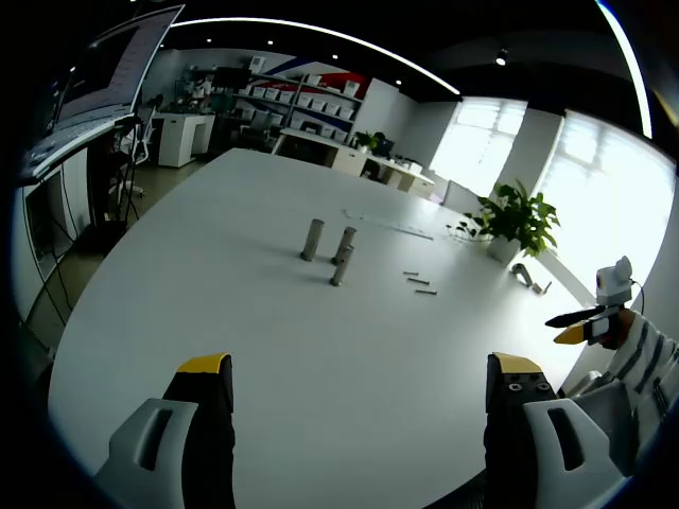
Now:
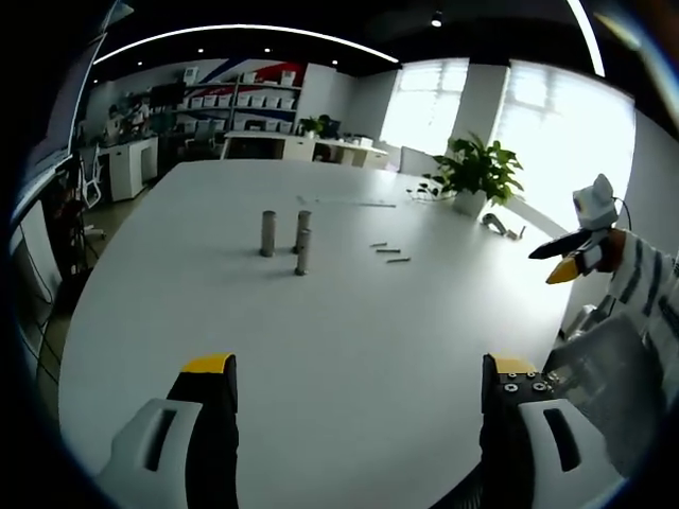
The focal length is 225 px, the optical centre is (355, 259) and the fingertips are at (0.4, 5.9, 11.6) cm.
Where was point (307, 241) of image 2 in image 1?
[348, 257]
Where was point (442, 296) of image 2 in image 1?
[461, 335]
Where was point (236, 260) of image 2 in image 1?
[273, 258]
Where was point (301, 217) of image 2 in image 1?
[347, 233]
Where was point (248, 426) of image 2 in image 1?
[250, 423]
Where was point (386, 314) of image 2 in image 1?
[406, 340]
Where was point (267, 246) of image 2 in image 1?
[309, 251]
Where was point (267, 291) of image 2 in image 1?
[297, 295]
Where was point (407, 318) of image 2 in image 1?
[425, 349]
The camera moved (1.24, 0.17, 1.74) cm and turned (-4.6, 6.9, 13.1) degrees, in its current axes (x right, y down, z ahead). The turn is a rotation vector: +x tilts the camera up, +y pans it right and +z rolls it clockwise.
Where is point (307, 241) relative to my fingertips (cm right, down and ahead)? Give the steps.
Match in image 1: (348, 257)
Lens distortion: too large to triangulate
Depth ≈ 28.6 cm
Right of the camera = (x − centre x) × depth / focal length = (307 − 355) × 28.6 / 225 = -6.1 cm
Down from the camera = (y − centre y) × depth / focal length = (241 − 259) × 28.6 / 225 = -2.3 cm
From the fingertips = (right, down, depth) − fingertips = (-6.1, -2.3, 28.6) − (0.4, 5.9, 11.6) = (-6.5, -8.2, 17.0) cm
Between the fingers? no
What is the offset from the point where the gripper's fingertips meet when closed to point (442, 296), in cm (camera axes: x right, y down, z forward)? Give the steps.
Match in image 1: (461, 335)
Lens distortion: too large to triangulate
Depth ≈ 33.3 cm
Right of the camera ≈ 13.9 cm
Down from the camera ≈ 5.8 cm
From the fingertips = (right, down, depth) − fingertips = (13.9, 5.8, 33.3) − (0.4, 5.9, 11.6) = (13.5, -0.1, 21.7) cm
Between the fingers? no
